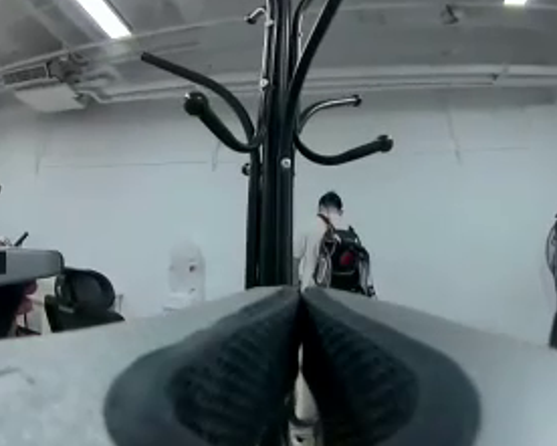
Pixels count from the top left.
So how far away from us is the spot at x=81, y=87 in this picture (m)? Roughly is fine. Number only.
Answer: 3.0
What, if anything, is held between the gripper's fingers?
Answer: Nothing can be seen held between the gripper's fingers.
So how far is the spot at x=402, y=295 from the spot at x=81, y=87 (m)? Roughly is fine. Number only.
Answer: 4.0
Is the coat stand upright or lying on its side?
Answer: The coat stand is upright.
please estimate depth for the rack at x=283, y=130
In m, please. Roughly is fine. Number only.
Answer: 0.3
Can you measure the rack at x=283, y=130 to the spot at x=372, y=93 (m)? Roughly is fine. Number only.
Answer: 3.1
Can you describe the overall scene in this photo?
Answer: The view looks past two dark, textured gripper pads into a room with pale walls and ceiling lights. A black stand with curved hooks rises in the middle, and a person wearing a backpack is further back. Part of a desk and a dark chair are at the left.
